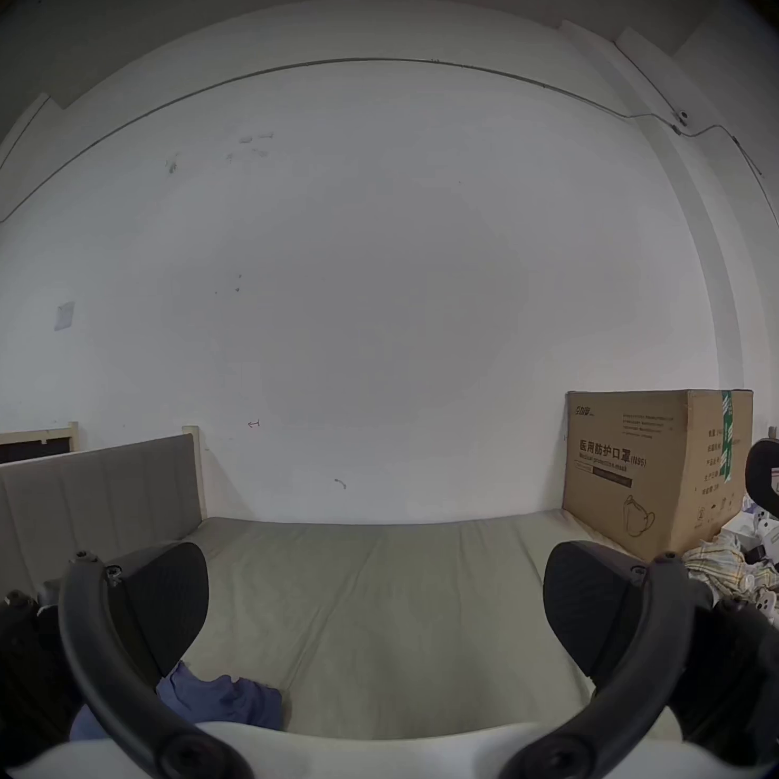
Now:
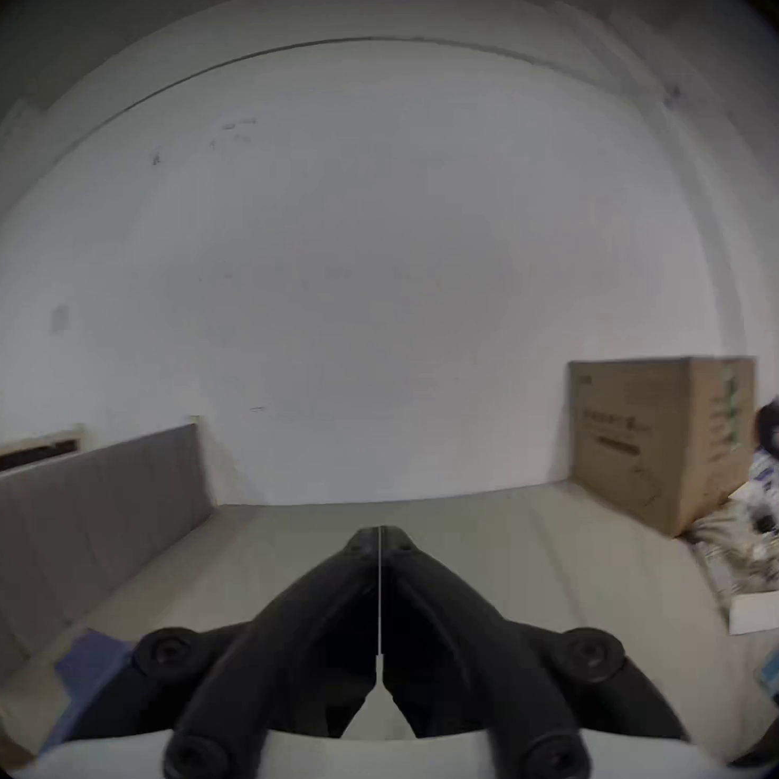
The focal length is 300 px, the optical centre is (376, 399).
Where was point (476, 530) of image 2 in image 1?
[466, 557]
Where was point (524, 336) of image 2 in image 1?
[523, 366]
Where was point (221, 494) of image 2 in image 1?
[212, 506]
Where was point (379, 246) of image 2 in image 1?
[385, 269]
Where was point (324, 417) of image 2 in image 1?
[320, 436]
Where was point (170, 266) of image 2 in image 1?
[176, 273]
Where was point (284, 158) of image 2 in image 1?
[297, 175]
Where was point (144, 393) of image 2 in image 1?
[141, 398]
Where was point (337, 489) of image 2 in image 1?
[328, 509]
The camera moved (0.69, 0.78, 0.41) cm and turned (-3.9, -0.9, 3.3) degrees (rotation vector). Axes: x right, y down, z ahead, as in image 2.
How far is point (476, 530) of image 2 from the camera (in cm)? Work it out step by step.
In image 1: (466, 557)
Lens distortion: too large to triangulate
Depth by eye ≈ 79.8 cm
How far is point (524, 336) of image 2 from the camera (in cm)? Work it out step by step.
In image 1: (523, 366)
Lens distortion: too large to triangulate
Depth by eye ≈ 103.8 cm
